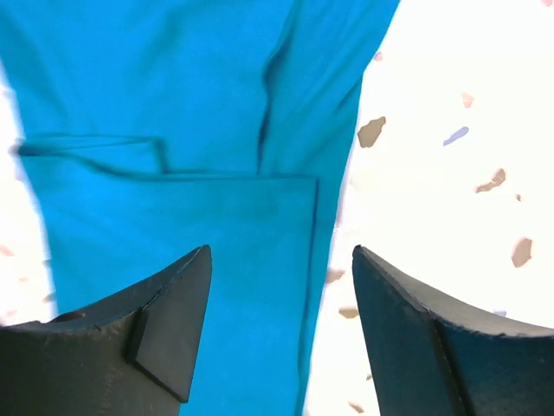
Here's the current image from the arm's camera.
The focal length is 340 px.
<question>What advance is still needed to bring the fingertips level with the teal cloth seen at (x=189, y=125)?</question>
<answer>Close to 10.0 cm.</answer>
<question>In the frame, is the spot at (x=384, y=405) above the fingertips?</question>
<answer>Nope.</answer>
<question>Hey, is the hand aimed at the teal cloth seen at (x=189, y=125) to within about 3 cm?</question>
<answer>Nope</answer>
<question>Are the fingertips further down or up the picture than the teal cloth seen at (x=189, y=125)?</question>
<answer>The fingertips are further down in the picture.</answer>
